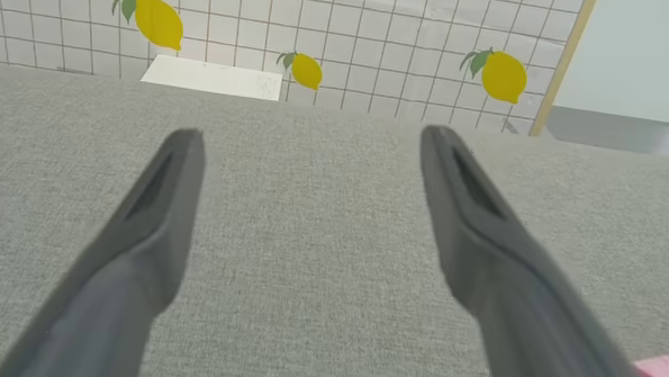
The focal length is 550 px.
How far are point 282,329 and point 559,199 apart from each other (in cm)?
21.4

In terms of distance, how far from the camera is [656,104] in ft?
3.809

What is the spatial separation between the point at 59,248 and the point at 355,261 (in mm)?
142

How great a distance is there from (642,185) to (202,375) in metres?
0.340

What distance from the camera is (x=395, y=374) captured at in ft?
0.775

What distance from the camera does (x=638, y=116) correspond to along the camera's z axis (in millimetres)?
1177

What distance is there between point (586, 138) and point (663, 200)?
0.874 metres

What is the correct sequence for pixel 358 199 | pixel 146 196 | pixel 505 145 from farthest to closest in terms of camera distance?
pixel 505 145 > pixel 358 199 > pixel 146 196

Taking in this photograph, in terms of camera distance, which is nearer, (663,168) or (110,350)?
(110,350)

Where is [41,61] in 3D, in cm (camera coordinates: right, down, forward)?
(-50.2, -21.4, 87.5)

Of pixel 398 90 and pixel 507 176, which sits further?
pixel 398 90

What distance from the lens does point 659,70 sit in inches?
43.78

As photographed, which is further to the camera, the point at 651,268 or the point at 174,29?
the point at 174,29

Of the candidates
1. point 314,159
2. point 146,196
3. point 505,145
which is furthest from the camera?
point 505,145

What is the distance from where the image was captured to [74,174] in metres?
0.296

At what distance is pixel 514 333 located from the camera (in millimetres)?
74

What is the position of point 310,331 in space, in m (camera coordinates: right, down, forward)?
(-0.011, 0.060, 0.244)

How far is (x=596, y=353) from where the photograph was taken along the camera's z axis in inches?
2.64

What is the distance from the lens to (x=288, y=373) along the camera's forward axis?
0.746ft

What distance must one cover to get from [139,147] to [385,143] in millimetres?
167

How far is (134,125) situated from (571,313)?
1.062 feet

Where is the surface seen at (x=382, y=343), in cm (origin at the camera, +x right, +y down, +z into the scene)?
(2.0, 6.5, 24.7)

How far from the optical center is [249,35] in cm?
86.7
